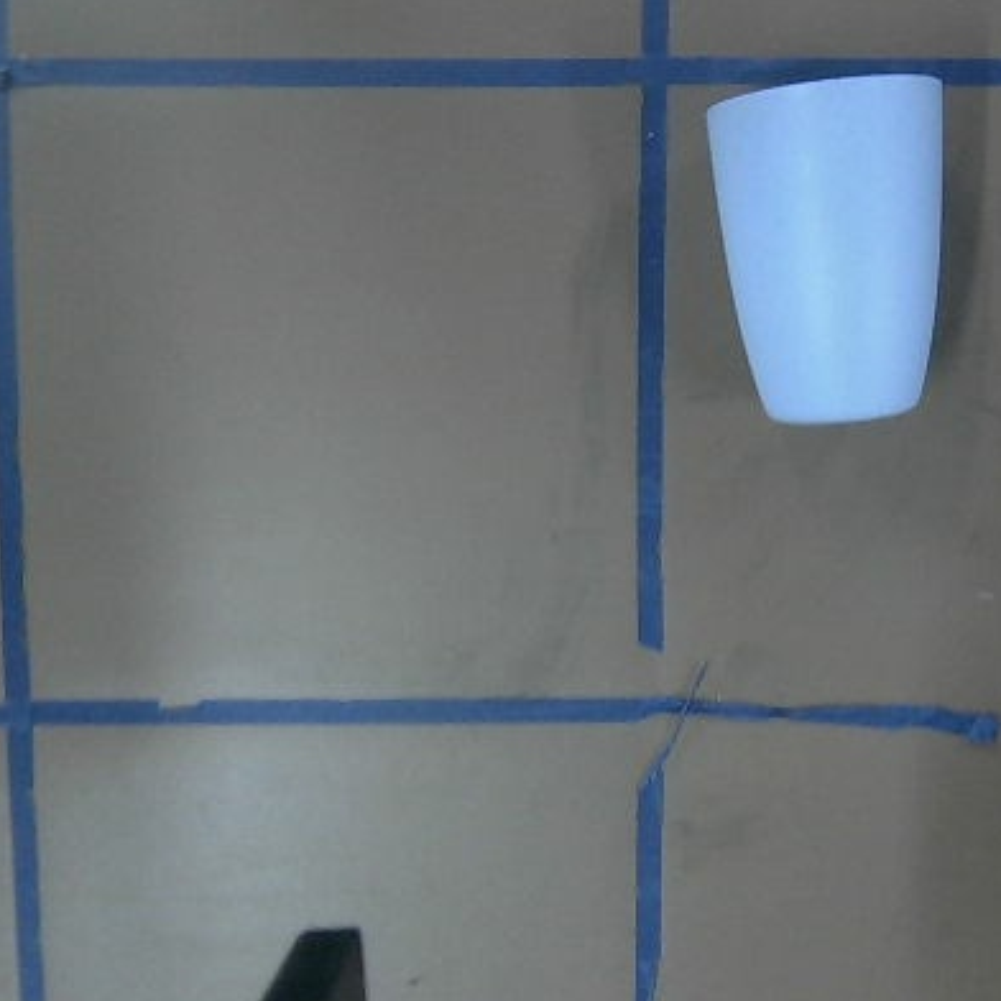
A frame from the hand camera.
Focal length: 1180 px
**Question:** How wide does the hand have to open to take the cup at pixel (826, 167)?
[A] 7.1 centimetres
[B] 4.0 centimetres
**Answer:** A

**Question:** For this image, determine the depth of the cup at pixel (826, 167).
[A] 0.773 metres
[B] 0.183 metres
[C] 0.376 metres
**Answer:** C

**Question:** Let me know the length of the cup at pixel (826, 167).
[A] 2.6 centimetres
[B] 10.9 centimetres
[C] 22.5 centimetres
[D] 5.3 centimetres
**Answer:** B

